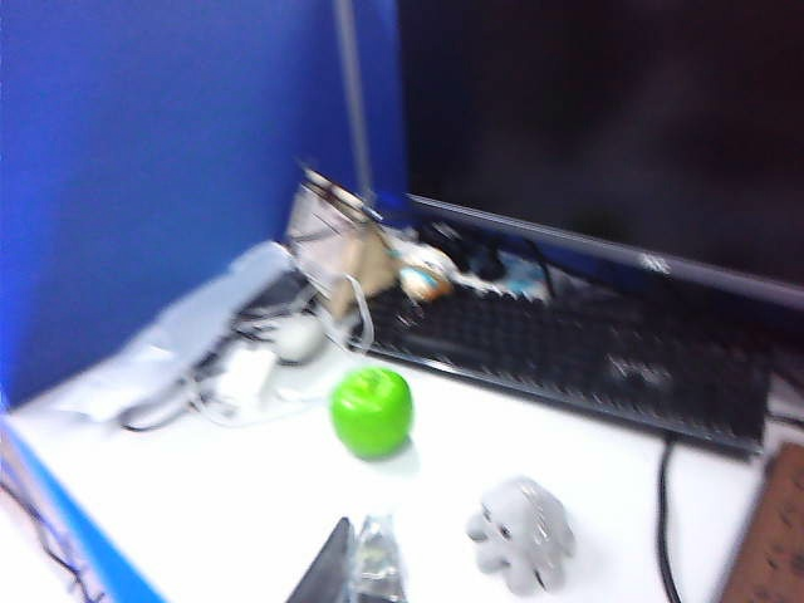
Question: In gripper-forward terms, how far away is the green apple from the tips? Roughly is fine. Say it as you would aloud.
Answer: Thirty-two centimetres.

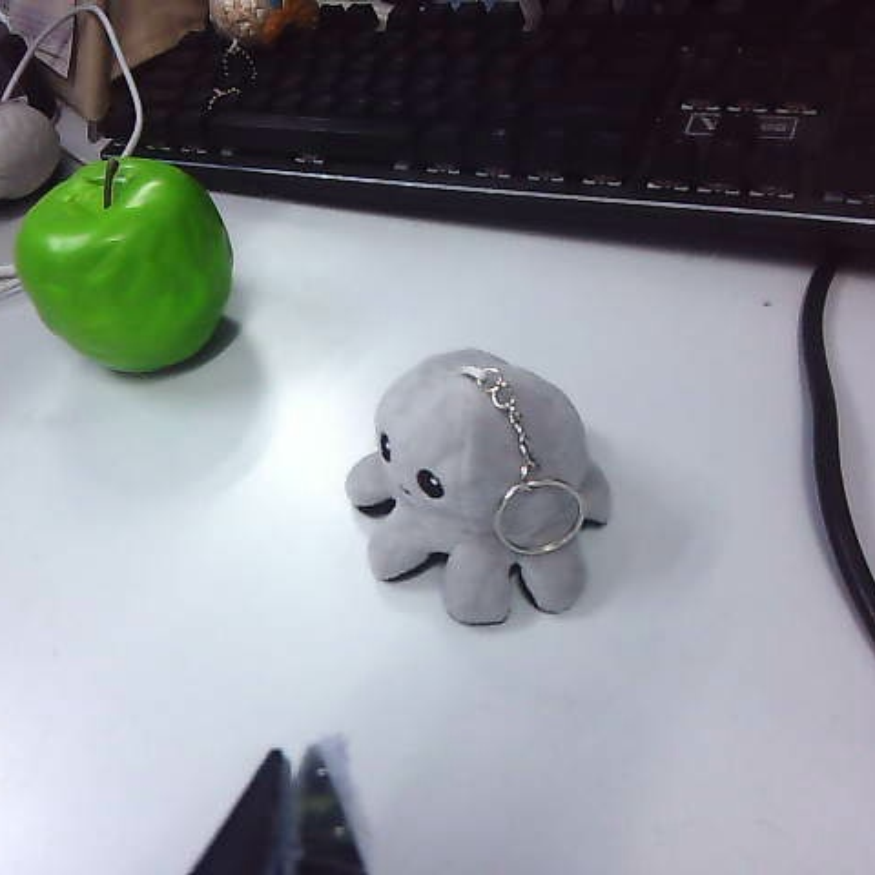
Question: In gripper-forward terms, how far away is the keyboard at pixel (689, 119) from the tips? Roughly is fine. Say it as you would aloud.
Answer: Thirty-one centimetres.

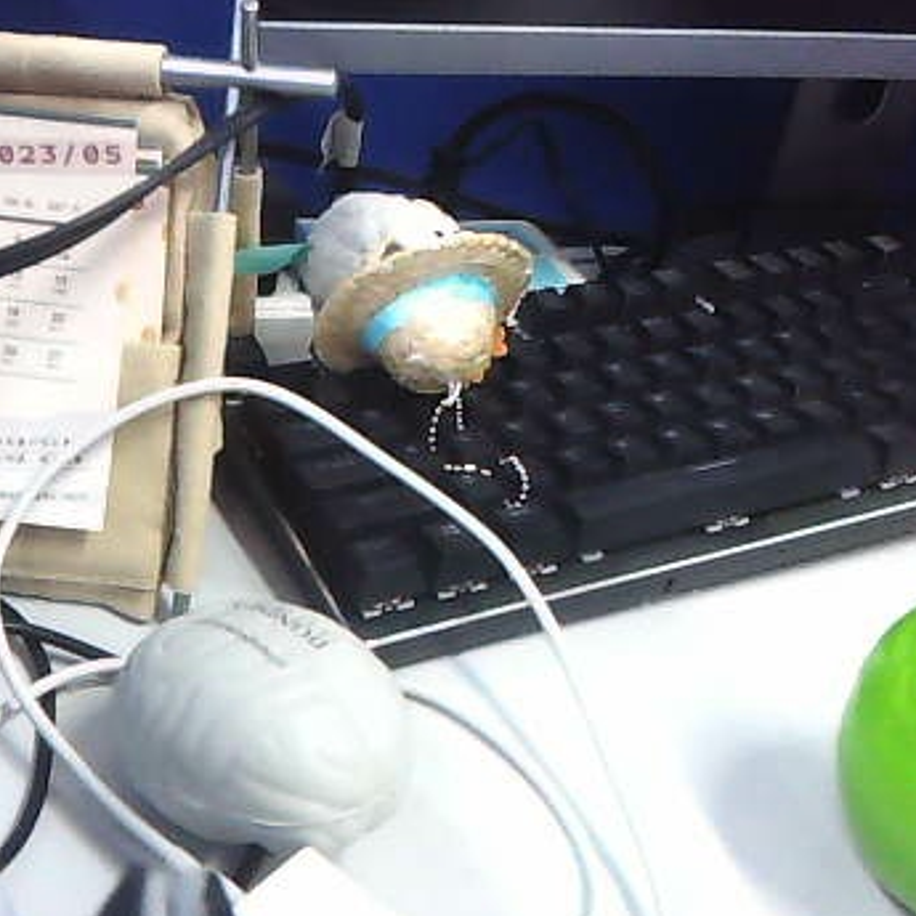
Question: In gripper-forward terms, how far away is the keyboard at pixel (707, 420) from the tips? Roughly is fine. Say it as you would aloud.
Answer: Twenty-nine centimetres.

